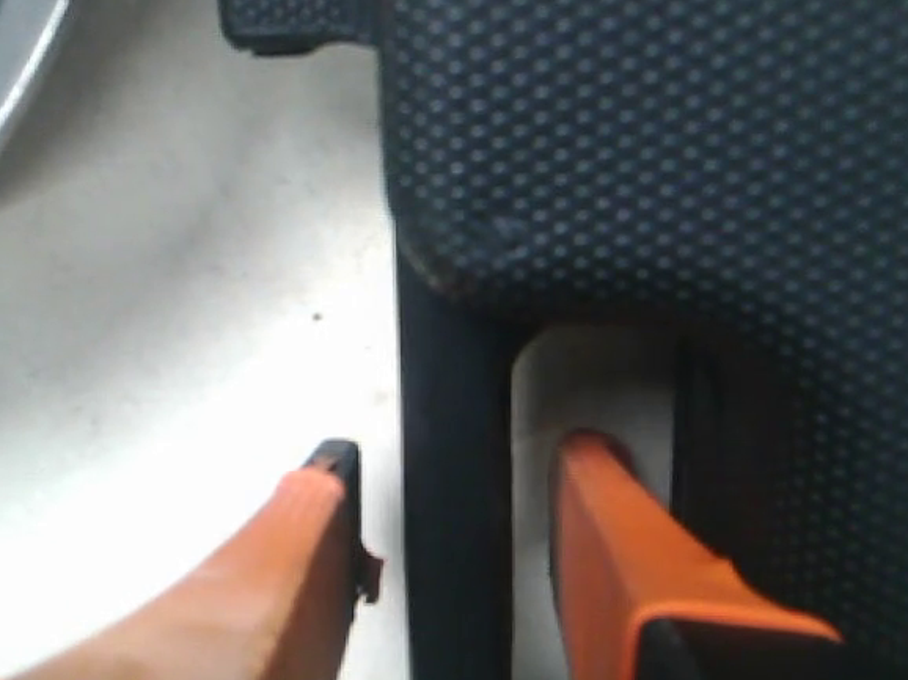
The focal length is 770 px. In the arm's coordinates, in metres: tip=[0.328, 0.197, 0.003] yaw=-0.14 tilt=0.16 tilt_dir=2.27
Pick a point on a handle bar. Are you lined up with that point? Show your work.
Handle bar: pixel (453, 570)
Going straight down, the gripper lands at: (459, 494)
Offset right in the image ≈ 0.000 m
Offset up in the image ≈ -0.007 m
Image right, in the arm's axes = (cos(yaw), sin(yaw)) = (cos(-0.14), sin(-0.14)) = (0.990, -0.140)
Image up, in the arm's axes = (-sin(yaw), cos(yaw)) = (0.140, 0.990)
Move = offset right × image right + offset up × image up = 0.000 × (0.990, -0.140) + (-0.007) × (0.140, 0.990) = (-0.001, -0.007) m
Goal = tip + move = (0.328, 0.197) + (-0.001, -0.007) = (0.327, 0.190) m
Length of the move = √((-0.001)² + (-0.007)²) = 0.007 m
Lined up (within 0.02 m)? 0.007 < 0.02, so yes
